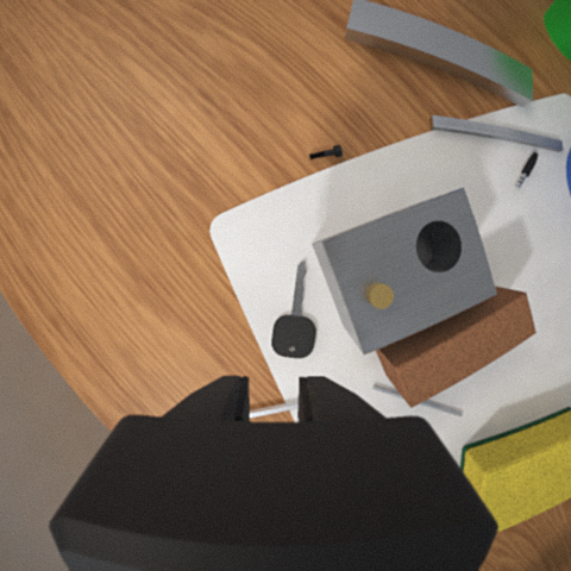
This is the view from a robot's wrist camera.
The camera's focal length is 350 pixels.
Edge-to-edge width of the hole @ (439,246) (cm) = 2 cm
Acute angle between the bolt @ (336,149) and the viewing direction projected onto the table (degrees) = 73°
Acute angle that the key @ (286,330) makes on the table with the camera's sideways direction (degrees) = 83°
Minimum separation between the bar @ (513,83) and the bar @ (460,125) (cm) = 2 cm
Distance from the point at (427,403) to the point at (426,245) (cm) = 11 cm
